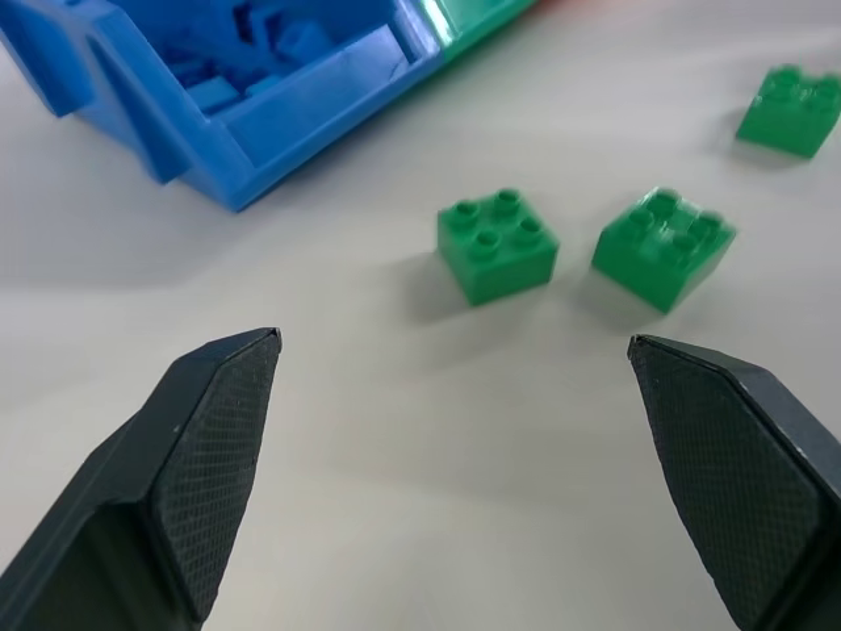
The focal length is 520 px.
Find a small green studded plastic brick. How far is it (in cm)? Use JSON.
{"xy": [497, 249], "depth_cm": 16.5}
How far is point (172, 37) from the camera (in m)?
0.258
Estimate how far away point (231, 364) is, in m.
0.077
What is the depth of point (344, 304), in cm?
18.1
